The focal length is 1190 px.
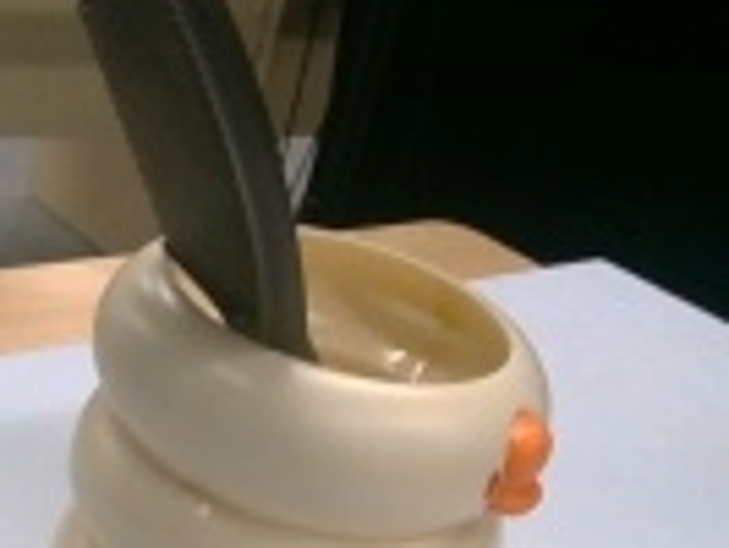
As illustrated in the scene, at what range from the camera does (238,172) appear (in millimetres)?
196

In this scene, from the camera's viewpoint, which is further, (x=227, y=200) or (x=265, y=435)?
(x=265, y=435)

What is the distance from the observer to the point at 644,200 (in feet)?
4.719

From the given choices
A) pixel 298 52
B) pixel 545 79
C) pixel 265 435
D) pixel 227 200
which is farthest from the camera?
pixel 298 52

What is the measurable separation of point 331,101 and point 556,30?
31.5cm

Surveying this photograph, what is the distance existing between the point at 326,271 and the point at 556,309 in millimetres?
302

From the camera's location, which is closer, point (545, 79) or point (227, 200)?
point (227, 200)

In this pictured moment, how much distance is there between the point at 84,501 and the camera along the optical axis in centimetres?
25.8

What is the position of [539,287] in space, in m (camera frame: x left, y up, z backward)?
(-0.086, -0.008, -0.611)

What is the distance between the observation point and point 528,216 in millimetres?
1551

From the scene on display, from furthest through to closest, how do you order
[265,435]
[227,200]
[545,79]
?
[545,79] → [265,435] → [227,200]

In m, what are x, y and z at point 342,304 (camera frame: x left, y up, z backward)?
(0.006, -0.008, -0.301)

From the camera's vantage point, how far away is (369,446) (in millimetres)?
228

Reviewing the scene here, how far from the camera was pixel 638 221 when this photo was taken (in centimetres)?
144.5

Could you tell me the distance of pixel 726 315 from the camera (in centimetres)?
138.2

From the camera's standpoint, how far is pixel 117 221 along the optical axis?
2.122 metres

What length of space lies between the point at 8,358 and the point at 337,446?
21.3 cm

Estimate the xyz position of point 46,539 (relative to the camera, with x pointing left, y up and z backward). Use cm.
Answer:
(8.8, -7.3, -31.6)

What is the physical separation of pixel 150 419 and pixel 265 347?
0.029m

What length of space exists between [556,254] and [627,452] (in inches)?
42.12

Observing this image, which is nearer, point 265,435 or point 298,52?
point 265,435

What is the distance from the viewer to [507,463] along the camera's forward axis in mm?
242

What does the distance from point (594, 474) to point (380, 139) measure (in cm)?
120.2
